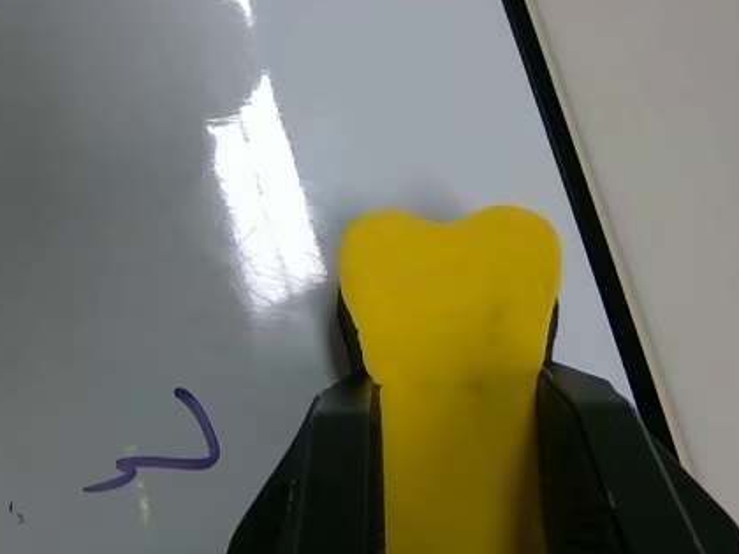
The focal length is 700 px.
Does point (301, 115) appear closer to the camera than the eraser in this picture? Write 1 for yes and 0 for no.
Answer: 0
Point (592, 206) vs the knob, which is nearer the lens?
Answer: can't see any knob
